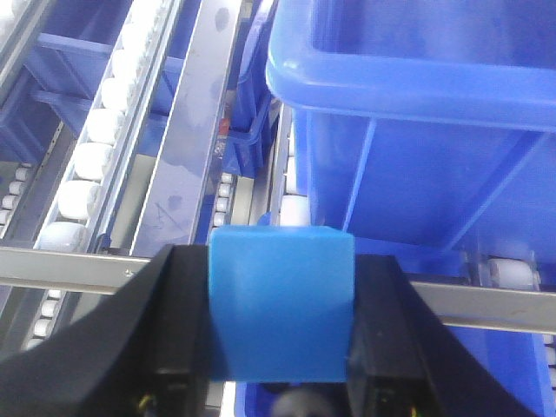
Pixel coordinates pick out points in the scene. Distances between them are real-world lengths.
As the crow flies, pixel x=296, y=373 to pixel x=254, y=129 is thirty inches.
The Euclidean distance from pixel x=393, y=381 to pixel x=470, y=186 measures seven inches.
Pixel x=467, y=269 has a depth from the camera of thirteen inches.
